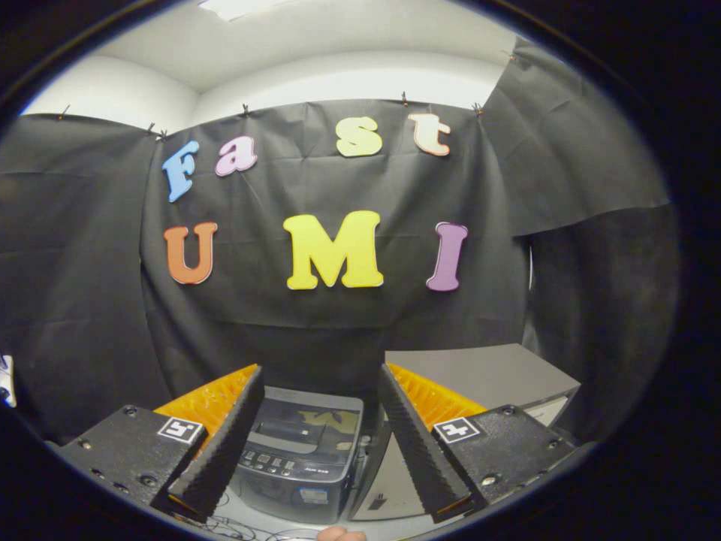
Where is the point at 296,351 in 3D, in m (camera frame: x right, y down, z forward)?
(-0.253, 0.378, 0.909)

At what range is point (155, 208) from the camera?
34.14 inches

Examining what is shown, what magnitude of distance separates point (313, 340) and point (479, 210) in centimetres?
89.5

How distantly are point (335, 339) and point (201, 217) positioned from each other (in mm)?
849

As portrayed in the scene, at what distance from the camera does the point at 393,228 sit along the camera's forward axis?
881 mm

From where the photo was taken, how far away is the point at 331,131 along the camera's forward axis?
86.6 cm

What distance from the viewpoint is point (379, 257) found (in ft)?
2.916

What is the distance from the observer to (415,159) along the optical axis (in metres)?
0.859

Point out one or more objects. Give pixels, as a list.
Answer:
- small dark-grey top-loading washing machine (297, 450)
- grey box-shaped cabinet (486, 376)

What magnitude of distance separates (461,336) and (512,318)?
0.785 feet

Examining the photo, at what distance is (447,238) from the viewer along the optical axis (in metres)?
0.882

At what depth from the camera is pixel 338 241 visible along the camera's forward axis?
2.888 feet

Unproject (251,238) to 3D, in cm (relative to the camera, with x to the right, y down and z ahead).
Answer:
(-43.5, -15.1, 89.6)

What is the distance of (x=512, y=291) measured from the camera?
32.68 inches

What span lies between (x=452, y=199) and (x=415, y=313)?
1.742 ft

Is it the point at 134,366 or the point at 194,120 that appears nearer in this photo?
the point at 134,366

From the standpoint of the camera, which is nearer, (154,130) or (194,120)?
(154,130)
